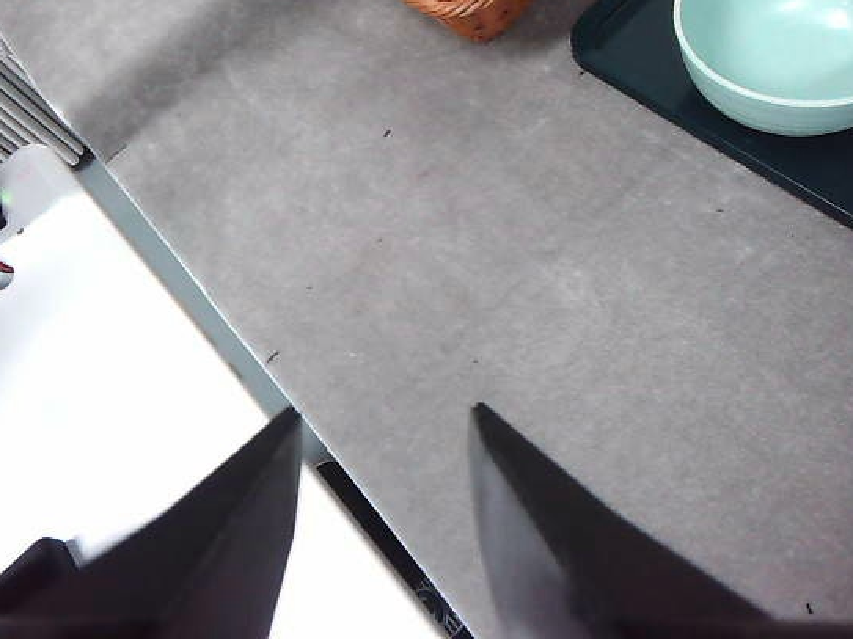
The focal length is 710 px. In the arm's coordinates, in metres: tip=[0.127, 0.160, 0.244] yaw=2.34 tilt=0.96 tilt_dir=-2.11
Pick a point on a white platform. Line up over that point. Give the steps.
White platform: at (41, 405)
Spot straight below the gripper: (561, 584)
Offset right in the picture: about -0.297 m
Offset up in the picture: about 0.108 m
Picture right, in the arm's axes = (cos(yaw), sin(yaw)) = (cos(2.34), sin(2.34)) = (-0.696, 0.718)
Picture up, in the arm's axes = (-sin(yaw), cos(yaw)) = (-0.718, -0.696)
Move = offset right * picture right + offset up * picture up = -0.297 * (-0.696, 0.718) + 0.108 * (-0.718, -0.696) = (0.129, -0.288) m
Goal = tip + move = (0.127, 0.160) + (0.129, -0.288) = (0.256, -0.128) m
Distance to move = sqrt(0.129^2 + (-0.288)^2) = 0.316 m
Already lined up (within 0.02 m)? 0.316 >= 0.02, so no
